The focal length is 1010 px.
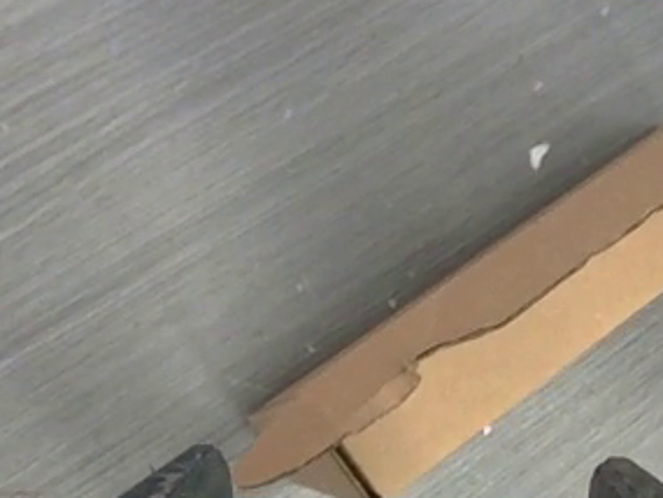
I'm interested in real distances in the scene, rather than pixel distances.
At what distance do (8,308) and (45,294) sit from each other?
0.042ft

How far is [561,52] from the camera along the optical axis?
40.0cm

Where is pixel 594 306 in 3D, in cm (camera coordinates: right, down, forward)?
(6.5, 1.4, 24.2)

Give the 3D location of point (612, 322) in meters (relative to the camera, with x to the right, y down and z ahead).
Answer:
(0.070, 0.018, 0.244)

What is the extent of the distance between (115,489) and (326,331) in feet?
0.30

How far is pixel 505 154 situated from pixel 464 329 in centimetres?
15.8

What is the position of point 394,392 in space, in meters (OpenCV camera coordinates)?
(0.015, 0.033, 0.227)

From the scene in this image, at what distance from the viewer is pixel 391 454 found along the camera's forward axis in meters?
0.23

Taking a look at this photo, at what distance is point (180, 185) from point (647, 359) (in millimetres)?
190

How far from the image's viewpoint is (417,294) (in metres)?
0.37

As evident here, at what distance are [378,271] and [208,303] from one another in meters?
0.06

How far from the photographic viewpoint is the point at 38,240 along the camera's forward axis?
353 mm

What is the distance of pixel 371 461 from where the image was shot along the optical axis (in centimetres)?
22.9

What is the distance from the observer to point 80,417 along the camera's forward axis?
345 millimetres

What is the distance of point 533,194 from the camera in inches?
15.27

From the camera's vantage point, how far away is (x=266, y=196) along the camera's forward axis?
0.37 m

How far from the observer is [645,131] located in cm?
40.1
